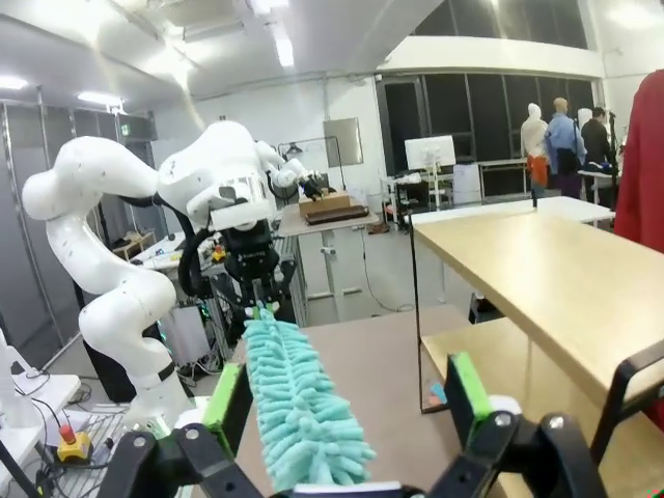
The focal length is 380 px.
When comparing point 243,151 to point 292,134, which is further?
point 292,134

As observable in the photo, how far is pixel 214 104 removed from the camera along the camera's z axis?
4984mm

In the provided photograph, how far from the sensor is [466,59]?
4.948 metres

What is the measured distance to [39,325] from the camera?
2.804 metres

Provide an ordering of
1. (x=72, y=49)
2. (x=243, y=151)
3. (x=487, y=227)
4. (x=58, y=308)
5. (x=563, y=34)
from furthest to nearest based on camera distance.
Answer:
(x=563, y=34) → (x=58, y=308) → (x=72, y=49) → (x=243, y=151) → (x=487, y=227)

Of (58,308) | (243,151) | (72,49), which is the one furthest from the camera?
(58,308)

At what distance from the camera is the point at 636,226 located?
0.532 meters

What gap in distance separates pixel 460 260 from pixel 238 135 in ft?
1.440

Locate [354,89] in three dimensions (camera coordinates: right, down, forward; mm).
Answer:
(335, -2525, 5212)

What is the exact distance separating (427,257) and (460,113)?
2775 mm

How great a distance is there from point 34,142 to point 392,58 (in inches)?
189.30

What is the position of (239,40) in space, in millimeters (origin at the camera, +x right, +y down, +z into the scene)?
(-952, -2224, 3299)

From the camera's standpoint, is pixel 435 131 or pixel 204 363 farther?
pixel 435 131

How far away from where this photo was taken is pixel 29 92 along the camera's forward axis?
2534 millimetres

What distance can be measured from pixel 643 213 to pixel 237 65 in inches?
178.12

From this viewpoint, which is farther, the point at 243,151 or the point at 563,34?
the point at 563,34

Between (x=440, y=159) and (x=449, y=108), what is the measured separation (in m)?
0.923

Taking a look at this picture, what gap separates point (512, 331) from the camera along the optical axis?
521 millimetres

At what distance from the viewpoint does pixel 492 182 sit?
18.913ft

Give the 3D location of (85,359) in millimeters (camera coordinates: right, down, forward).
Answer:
(-2220, 915, 2763)

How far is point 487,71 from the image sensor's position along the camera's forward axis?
5.144 m

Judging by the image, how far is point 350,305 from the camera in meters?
3.156

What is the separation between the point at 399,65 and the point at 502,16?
194.6cm
